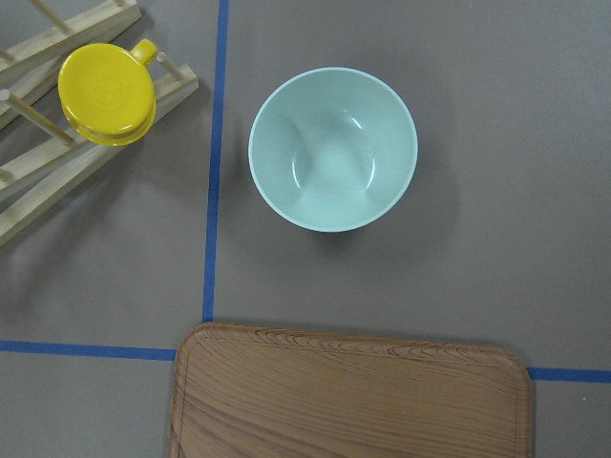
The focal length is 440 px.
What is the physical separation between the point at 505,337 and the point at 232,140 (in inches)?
11.88

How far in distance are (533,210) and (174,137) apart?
33.8 cm

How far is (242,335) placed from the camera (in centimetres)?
39.1

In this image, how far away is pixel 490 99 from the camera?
15.88 inches

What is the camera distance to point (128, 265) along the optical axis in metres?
0.422

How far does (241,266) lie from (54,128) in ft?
0.633

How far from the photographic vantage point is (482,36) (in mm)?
412

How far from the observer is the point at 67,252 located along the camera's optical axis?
1.414 feet

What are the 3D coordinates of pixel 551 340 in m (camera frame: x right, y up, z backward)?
(0.205, -0.091, -0.370)

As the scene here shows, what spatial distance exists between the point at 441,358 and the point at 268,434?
159 millimetres

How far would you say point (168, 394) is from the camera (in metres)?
0.401

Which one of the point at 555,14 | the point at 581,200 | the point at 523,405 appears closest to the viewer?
the point at 523,405

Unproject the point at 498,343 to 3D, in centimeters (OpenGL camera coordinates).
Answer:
(16.3, -9.4, -37.4)

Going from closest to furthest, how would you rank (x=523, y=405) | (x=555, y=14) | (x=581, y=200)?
(x=523, y=405) → (x=581, y=200) → (x=555, y=14)

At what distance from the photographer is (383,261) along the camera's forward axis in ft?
1.296

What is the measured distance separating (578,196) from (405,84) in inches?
7.12

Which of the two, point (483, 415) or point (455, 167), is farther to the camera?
point (455, 167)

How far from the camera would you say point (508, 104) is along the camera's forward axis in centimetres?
40.1

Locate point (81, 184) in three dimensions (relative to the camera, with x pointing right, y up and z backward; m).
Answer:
(-0.222, 0.046, -0.438)

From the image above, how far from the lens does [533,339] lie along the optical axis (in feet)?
1.219

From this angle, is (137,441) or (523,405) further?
(137,441)

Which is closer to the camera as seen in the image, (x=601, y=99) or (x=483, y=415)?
(x=483, y=415)

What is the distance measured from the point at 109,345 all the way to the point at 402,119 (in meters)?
0.332
